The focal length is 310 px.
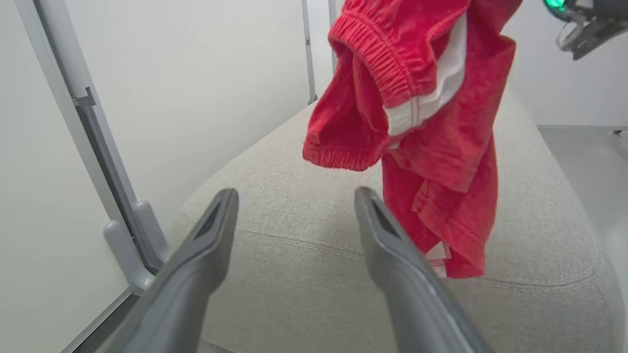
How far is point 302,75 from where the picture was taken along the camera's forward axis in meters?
1.407

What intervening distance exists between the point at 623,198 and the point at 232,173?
1064 millimetres

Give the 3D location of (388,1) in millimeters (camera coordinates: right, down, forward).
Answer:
(39, -91, 157)

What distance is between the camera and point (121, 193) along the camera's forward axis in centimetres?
63.9

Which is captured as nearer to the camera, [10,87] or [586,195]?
[10,87]

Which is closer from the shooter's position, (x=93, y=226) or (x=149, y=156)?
(x=93, y=226)

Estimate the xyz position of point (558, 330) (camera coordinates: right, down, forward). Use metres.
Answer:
(0.210, 0.132, 0.260)

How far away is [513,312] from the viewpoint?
0.884 ft

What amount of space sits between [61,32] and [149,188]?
0.347 m

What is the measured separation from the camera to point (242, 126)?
101.8 cm

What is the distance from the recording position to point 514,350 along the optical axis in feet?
0.884

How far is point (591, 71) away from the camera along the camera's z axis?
1086 mm

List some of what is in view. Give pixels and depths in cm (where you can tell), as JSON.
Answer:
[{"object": "garment", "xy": [423, 115]}, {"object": "seat", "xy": [292, 271], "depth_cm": 35.2}]

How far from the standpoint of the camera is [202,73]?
0.819 m

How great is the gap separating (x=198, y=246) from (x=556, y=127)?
1549 mm

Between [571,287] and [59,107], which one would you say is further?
[59,107]

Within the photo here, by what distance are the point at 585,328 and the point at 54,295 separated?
75.2cm

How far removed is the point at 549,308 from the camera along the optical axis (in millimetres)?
263
